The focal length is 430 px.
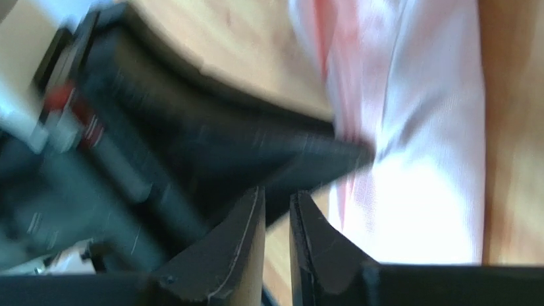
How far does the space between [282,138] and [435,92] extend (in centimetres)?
6.0

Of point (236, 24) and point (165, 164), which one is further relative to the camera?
point (236, 24)

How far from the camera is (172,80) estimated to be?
0.158 meters

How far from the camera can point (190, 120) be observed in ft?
0.471

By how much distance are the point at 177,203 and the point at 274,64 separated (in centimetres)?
12.9

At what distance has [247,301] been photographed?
90mm

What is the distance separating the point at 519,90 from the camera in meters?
0.129

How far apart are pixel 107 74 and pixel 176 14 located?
0.893 ft

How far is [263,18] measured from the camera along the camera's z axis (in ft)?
0.811

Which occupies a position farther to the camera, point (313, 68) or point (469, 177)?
point (313, 68)

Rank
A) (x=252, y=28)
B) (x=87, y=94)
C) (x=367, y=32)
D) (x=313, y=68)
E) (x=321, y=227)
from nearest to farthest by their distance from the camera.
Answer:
(x=321, y=227), (x=87, y=94), (x=367, y=32), (x=313, y=68), (x=252, y=28)

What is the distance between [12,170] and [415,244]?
6.57 inches

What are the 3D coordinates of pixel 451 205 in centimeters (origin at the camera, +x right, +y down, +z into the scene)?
(7.1, 2.1, 16.7)

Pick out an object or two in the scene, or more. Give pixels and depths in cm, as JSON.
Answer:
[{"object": "napkin", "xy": [415, 87], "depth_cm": 16.1}]

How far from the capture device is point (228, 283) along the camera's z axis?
0.224 ft

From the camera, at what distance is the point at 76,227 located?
158 mm

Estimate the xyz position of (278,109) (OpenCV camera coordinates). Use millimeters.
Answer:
(3, -19, 182)

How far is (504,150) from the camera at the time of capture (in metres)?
0.141
